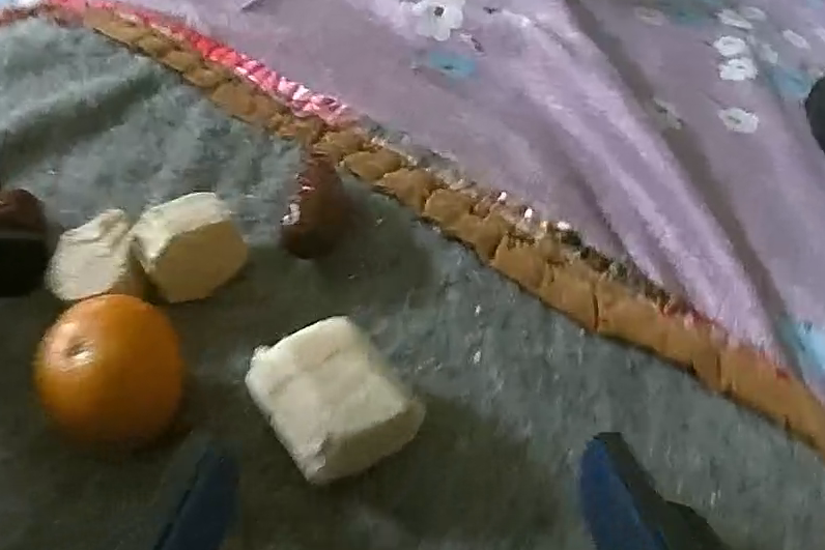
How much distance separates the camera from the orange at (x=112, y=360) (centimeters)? 11.7 cm or so.
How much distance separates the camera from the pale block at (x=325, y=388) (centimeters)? 12.1 cm or so.
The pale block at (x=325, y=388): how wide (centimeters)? I'd say 2.6 cm.
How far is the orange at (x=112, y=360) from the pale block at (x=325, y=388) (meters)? Straight line: 0.043 m.
